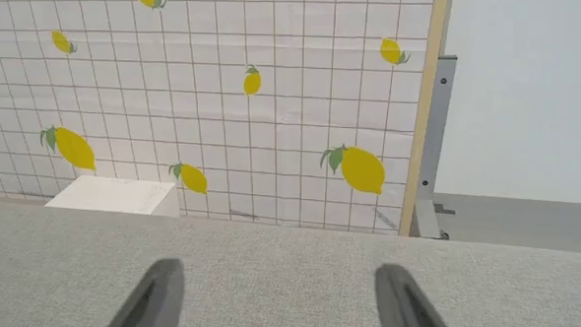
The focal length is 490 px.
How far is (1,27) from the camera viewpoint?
0.916 metres

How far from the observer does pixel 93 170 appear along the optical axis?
1.014 meters

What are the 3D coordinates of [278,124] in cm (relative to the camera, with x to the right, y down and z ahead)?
(-2.2, -6.9, 90.3)

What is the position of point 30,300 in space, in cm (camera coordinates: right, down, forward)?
(-18.2, 9.5, 32.1)

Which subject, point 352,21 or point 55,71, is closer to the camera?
point 352,21

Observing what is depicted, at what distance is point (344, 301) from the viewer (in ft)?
1.085

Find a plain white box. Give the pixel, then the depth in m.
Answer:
(112, 194), 0.951 m

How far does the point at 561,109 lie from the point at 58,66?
3.194 ft

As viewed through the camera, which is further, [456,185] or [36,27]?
[456,185]

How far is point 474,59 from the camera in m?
0.987

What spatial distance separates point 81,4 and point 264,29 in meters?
0.330

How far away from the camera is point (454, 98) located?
102.4 cm

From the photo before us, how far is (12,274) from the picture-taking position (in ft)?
1.150

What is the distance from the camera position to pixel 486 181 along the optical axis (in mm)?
1083

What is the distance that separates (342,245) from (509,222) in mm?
834

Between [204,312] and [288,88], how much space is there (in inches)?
23.85

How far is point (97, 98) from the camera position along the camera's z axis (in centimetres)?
94.5

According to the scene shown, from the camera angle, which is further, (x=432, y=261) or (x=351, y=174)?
(x=351, y=174)
